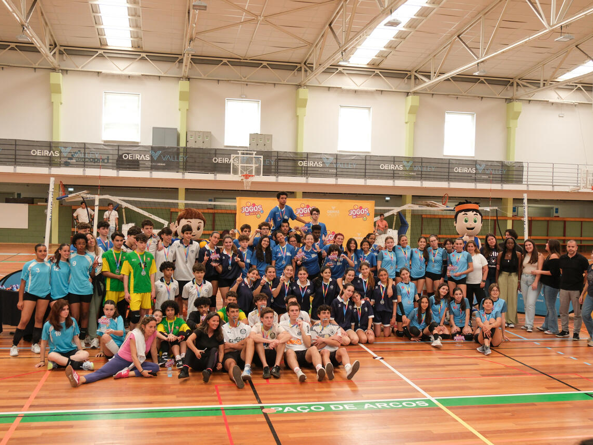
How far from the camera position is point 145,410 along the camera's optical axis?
5.23 metres

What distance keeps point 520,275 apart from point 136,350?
6933mm

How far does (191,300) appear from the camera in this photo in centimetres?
739

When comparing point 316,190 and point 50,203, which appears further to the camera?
point 316,190

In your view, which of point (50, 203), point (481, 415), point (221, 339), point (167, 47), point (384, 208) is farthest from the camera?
point (167, 47)

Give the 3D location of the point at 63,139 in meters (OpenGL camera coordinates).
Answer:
(-9.83, 3.50, -21.18)

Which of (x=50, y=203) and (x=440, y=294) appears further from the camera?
(x=50, y=203)

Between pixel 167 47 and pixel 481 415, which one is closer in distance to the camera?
pixel 481 415

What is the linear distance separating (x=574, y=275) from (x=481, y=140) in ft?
55.8

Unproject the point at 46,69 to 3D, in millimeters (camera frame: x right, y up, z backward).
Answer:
(-10453, 6419, -21041)

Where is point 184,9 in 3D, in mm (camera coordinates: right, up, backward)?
(-3827, 7269, -17061)

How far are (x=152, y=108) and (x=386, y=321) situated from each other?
1664cm

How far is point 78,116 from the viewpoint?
21.3 meters

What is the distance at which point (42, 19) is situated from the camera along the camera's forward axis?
18.1 m

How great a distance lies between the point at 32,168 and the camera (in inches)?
757

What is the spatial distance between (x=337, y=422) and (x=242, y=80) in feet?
62.9

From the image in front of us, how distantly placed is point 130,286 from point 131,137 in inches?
625

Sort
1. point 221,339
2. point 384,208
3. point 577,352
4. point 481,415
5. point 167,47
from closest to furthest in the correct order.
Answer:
1. point 481,415
2. point 221,339
3. point 577,352
4. point 384,208
5. point 167,47

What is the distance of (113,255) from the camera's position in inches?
286

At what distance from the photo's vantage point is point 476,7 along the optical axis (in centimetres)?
1672

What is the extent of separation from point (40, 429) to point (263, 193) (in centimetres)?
1896

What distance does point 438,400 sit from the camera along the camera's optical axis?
5.73 m

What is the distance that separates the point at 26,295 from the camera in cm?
707
